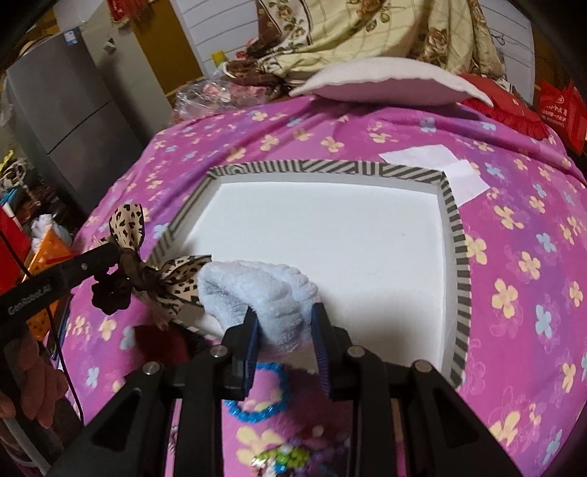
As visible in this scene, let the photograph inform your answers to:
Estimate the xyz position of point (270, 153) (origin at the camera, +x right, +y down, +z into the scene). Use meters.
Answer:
(-0.023, -0.169, 0.364)

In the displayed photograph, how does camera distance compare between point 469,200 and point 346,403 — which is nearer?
point 346,403

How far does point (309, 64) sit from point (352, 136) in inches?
18.89

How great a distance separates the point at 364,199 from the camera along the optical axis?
0.250 meters

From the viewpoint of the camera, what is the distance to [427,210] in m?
0.217

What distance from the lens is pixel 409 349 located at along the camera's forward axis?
148 millimetres

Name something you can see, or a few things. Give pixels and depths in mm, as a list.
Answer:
- fluffy white scrunchie [256,286]: 109 mm
- striped box [456,239]: 163 mm

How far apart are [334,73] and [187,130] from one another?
0.519m

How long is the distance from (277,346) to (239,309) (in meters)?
0.029

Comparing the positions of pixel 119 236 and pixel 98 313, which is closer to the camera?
pixel 119 236

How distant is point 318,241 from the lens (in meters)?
0.233

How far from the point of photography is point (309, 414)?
142 mm

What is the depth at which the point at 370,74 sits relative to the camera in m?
0.301

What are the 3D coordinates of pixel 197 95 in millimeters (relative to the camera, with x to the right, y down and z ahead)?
(-345, -621, 695)

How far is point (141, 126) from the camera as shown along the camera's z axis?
4.124ft

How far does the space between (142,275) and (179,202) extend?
23.9 centimetres

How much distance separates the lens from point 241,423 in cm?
14.7

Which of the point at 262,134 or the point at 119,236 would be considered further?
the point at 262,134
